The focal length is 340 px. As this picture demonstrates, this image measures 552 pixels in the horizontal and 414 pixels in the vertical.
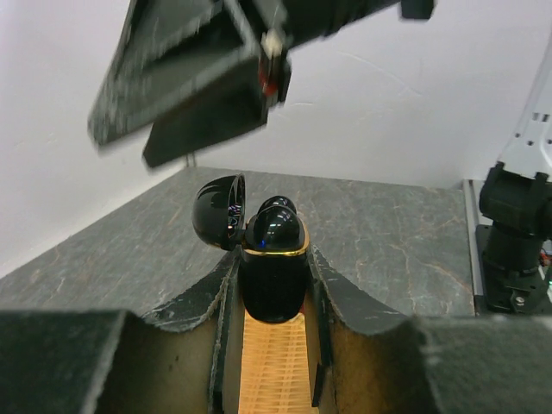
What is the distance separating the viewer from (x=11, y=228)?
0.60 metres

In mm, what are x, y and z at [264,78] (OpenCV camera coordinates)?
(-8, -66, 172)

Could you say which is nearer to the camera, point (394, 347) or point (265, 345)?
point (394, 347)

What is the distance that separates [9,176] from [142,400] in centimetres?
71.4

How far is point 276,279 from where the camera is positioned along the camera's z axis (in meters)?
0.11

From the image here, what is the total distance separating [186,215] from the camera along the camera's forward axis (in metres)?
0.70

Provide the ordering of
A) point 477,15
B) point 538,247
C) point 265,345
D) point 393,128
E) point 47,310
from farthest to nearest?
point 393,128
point 477,15
point 47,310
point 538,247
point 265,345

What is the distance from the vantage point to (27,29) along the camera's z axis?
579 millimetres

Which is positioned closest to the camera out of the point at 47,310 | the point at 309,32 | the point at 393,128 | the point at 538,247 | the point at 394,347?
the point at 394,347

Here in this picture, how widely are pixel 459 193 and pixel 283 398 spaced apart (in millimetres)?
559

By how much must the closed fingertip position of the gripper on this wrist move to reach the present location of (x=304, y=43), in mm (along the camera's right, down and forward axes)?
(15, -112, 41)

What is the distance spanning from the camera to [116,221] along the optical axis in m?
0.70

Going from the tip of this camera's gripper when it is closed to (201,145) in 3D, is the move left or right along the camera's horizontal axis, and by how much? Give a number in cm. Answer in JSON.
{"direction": "left", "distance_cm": 4.9}

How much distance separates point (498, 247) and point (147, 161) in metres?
0.46

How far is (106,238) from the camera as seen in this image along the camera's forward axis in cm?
64.3

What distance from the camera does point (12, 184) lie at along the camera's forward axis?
23.13 inches

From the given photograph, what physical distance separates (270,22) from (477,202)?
0.63 meters

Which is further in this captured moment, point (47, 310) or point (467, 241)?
point (467, 241)

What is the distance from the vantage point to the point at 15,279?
550 millimetres

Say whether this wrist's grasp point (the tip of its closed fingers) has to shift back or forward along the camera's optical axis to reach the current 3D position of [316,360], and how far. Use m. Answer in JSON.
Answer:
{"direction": "back", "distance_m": 0.055}

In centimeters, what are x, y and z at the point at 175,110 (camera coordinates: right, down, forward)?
(-4.5, -4.2, 14.4)

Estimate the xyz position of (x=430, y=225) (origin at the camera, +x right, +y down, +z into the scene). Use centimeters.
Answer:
(26.5, 3.1, 59.4)

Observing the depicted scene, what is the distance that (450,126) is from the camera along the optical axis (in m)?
0.70

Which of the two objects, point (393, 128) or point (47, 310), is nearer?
point (47, 310)

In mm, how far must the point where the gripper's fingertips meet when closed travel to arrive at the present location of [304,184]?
650

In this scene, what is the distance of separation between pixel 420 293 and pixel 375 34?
51.8 cm

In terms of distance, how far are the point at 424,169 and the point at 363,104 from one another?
201mm
